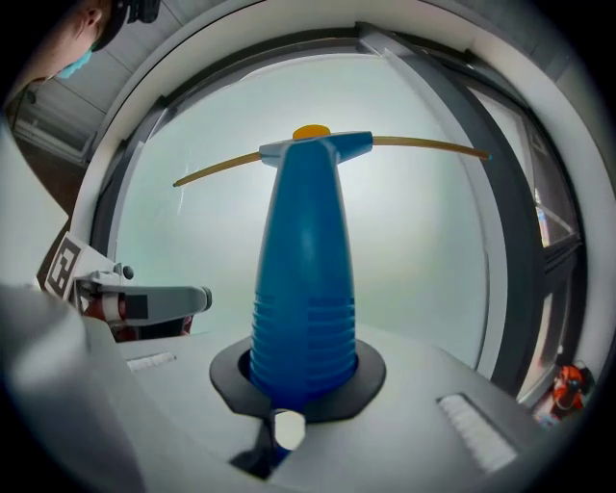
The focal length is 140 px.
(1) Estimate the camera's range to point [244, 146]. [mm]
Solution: 343 millimetres
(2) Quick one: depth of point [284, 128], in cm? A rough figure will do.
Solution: 33 centimetres
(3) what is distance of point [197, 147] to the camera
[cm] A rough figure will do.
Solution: 39 centimetres
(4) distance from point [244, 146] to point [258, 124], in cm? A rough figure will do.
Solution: 9 centimetres
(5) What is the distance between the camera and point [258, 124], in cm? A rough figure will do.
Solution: 35 centimetres
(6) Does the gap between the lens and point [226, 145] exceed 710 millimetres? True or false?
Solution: false
